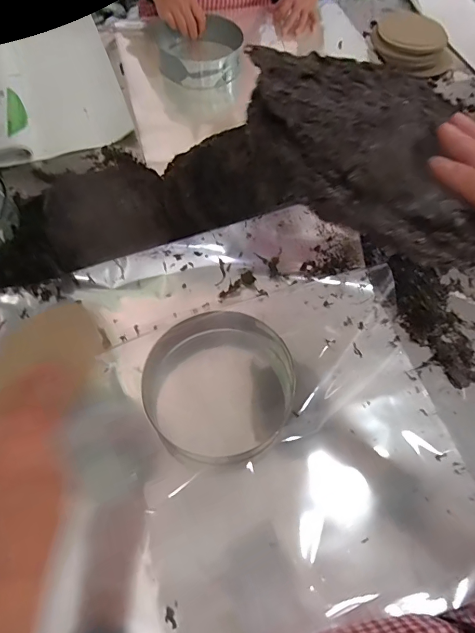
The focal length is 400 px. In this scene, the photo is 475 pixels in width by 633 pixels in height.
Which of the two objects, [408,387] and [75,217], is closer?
[408,387]

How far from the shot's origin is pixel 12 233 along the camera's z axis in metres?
0.585

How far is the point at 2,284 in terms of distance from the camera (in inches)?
21.91

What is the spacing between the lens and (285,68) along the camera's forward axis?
27.2 cm

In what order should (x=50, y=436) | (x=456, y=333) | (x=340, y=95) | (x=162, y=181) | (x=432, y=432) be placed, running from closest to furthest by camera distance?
(x=340, y=95) < (x=50, y=436) < (x=432, y=432) < (x=456, y=333) < (x=162, y=181)

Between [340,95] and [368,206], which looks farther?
[340,95]

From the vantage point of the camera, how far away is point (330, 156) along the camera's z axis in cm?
21.7

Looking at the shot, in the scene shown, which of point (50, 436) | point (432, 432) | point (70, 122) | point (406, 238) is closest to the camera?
point (406, 238)

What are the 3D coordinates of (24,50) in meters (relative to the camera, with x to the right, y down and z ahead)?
(-0.426, -0.532, 0.809)

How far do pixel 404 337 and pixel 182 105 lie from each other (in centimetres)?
63.8

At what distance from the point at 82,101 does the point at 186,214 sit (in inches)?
15.29

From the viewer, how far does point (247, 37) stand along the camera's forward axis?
99.5cm

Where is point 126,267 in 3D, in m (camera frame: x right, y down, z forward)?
(-0.158, -0.070, 0.573)

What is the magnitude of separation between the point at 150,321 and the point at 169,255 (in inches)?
3.89

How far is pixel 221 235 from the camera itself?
1.868 ft

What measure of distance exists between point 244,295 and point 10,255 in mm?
327

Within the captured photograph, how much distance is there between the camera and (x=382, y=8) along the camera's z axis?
992 millimetres

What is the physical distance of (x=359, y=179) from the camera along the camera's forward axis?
21.3 centimetres

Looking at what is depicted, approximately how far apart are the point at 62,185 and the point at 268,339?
0.391m

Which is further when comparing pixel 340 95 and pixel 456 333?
pixel 456 333

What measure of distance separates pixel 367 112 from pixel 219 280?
1.156 ft

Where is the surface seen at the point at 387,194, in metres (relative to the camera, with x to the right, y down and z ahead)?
(0.080, -0.065, 0.215)

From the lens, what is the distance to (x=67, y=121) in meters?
0.742
